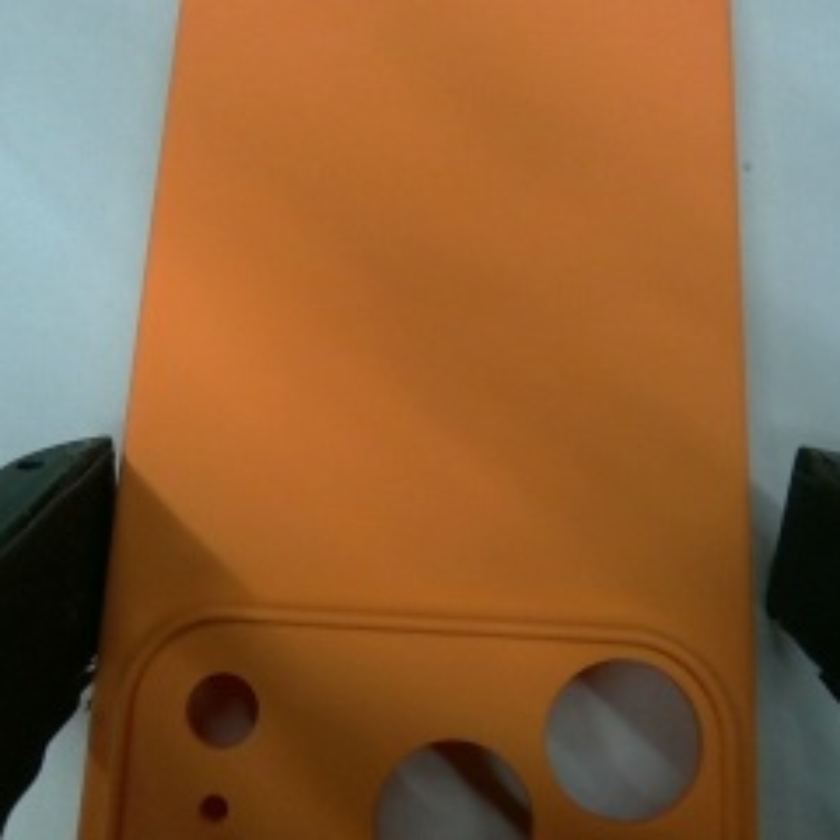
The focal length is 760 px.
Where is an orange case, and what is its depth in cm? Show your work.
Pixel: (435, 351)
Edges: (127, 420), (743, 420)
Apparent span = 743 − 127 = 616 px
Real span ≈ 6.7 cm
Distance = focal length × real span ÷ apparent span = 760 × 6.7 ÷ 616 = 8.3 cm
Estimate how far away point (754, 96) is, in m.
0.112
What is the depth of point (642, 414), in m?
0.082
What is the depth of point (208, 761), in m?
0.074
